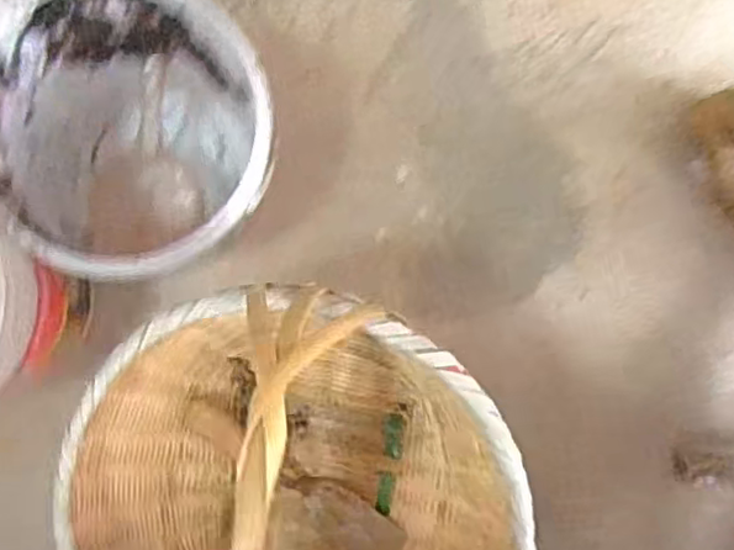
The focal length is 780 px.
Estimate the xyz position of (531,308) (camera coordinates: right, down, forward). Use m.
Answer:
(0.214, 0.045, 1.110)

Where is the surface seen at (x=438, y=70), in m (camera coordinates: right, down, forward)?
(0.093, -0.281, 1.096)

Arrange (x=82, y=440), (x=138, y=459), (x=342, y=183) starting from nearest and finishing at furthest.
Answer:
(x=82, y=440), (x=138, y=459), (x=342, y=183)

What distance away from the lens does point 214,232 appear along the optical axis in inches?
29.79

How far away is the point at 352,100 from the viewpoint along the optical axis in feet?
3.538

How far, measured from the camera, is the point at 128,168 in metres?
1.025

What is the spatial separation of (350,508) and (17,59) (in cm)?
57.1

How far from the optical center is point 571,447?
110.6 cm

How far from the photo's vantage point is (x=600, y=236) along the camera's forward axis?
1.108 m

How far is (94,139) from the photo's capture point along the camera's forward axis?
3.356ft

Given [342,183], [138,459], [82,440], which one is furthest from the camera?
[342,183]

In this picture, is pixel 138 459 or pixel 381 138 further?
pixel 381 138

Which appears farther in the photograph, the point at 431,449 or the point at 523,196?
the point at 523,196

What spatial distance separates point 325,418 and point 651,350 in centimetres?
53.1

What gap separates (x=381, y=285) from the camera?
108.4cm

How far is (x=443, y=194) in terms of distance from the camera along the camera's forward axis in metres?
1.096

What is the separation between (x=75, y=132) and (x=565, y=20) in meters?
0.671

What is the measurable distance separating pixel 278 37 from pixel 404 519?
671mm

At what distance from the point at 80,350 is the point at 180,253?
0.375 m

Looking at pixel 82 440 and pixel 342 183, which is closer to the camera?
pixel 82 440

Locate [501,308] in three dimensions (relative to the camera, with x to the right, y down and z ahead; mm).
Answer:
(175, 45, 1107)

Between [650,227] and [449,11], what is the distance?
1.289ft

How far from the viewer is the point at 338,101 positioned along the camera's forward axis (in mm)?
1076
